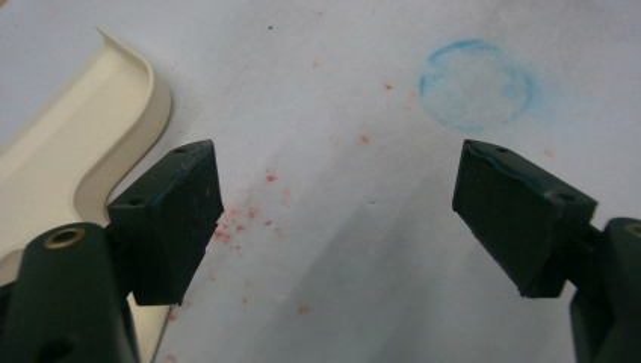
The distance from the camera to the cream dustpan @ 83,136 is 19.1 centimeters.
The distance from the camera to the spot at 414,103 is 14.6 centimeters.
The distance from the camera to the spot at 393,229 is 12.7 centimeters.
